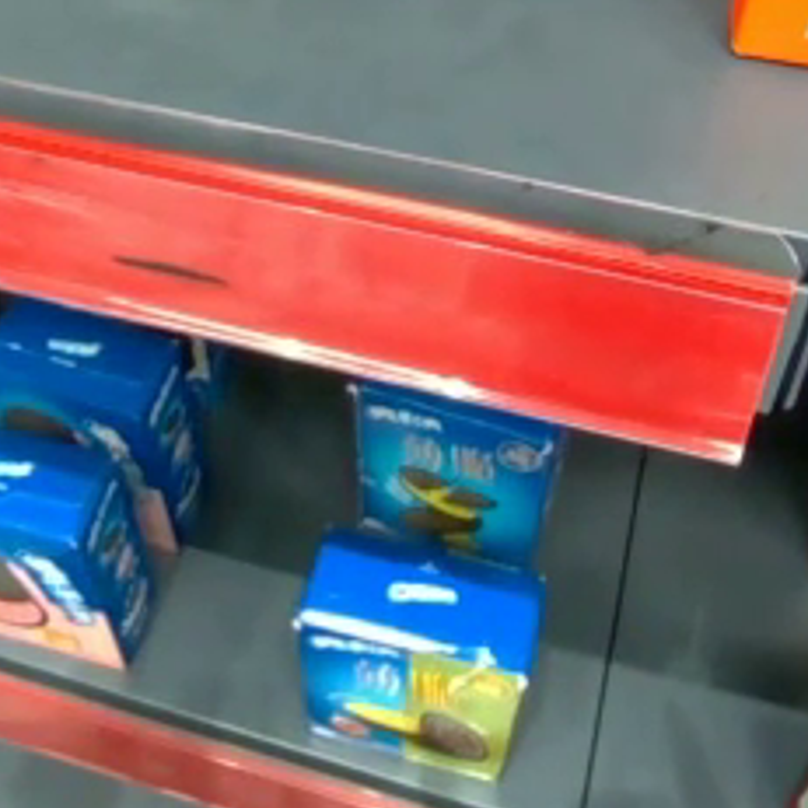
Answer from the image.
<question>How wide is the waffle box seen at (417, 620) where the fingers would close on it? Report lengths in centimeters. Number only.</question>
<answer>9.4</answer>
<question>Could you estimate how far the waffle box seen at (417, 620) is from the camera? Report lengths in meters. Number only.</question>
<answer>0.469</answer>
